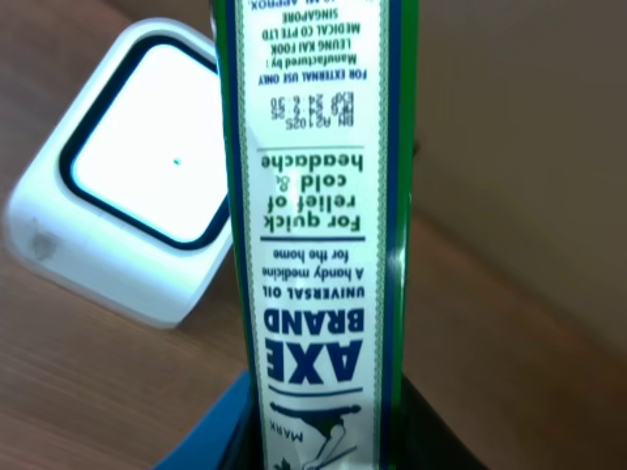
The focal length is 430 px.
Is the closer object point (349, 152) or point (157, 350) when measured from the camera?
point (349, 152)

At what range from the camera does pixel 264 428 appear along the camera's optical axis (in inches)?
3.06

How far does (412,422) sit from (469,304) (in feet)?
0.992

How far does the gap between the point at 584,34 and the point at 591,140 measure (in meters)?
0.068

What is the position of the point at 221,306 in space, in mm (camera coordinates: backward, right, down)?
(-257, -55, 43)

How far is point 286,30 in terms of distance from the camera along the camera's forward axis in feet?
0.210

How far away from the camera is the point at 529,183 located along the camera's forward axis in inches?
11.21

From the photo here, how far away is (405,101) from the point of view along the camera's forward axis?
0.215 feet

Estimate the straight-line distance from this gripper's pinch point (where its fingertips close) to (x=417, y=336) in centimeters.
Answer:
23.5

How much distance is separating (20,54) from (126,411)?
0.213 metres

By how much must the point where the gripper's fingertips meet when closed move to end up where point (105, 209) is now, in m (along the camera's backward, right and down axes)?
(-0.088, -0.091, -0.046)

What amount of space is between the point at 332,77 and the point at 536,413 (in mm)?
375

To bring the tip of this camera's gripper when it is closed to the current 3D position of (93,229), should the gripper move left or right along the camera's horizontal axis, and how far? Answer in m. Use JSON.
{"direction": "left", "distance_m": 0.096}

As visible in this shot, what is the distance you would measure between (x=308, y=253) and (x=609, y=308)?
41.1 cm

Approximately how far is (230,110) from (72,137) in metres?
0.144

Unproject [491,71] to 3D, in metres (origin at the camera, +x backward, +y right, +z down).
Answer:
(-0.228, 0.097, -0.090)

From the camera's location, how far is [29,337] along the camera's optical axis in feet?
0.691

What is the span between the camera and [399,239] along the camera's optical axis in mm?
69

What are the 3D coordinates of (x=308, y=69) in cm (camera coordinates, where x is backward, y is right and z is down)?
(-6.4, -0.1, -2.5)

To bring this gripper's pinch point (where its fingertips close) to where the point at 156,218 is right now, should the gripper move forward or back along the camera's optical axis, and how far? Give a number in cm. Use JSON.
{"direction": "forward", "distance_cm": 9.4}

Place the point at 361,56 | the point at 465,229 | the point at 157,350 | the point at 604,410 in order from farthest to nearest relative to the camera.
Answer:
the point at 604,410 → the point at 465,229 → the point at 157,350 → the point at 361,56

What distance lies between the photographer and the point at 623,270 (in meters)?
0.323

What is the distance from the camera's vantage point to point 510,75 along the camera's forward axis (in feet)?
0.739

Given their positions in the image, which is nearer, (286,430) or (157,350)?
(286,430)

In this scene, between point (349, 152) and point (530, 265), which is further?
point (530, 265)

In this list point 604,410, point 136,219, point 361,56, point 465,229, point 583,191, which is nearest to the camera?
point 361,56

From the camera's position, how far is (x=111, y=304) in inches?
9.06
